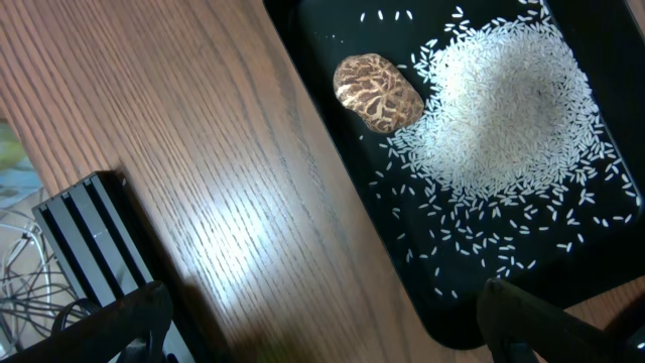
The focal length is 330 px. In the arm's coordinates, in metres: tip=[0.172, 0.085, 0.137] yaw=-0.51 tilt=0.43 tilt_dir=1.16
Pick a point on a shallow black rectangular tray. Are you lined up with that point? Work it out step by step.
Shallow black rectangular tray: at (324, 33)
Where the gripper would land: (332, 220)
Offset right in the picture ≈ -0.008 m
Offset up in the picture ≈ 0.137 m
Picture right, in the arm's axes = (cos(yaw), sin(yaw)) = (cos(-0.51), sin(-0.51)) = (0.873, -0.488)
Picture up, in the arm's axes = (-sin(yaw), cos(yaw)) = (0.488, 0.873)
Move = offset right · picture right + offset up · picture up = -0.008 · (0.873, -0.488) + 0.137 · (0.488, 0.873) = (0.060, 0.124) m
New position = tip + move = (0.172, 0.085) + (0.060, 0.124) = (0.232, 0.209) m
Length of the move = √(0.060² + 0.124²) = 0.138 m
Lined up (within 0.02 m)? 0.138 ≥ 0.02, so no
